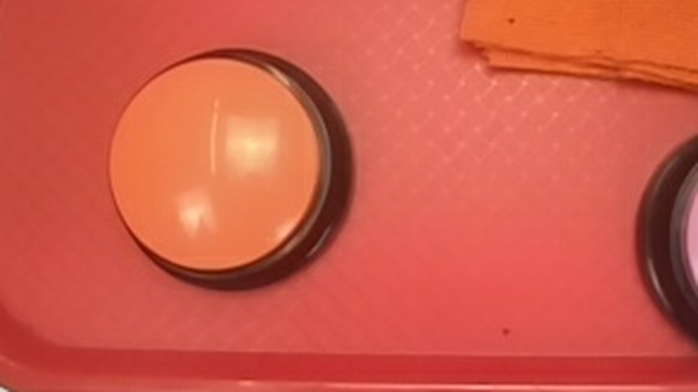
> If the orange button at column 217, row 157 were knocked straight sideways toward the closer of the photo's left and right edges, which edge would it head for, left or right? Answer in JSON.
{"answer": "left"}
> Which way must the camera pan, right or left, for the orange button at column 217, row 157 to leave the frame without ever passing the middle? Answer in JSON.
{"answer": "right"}
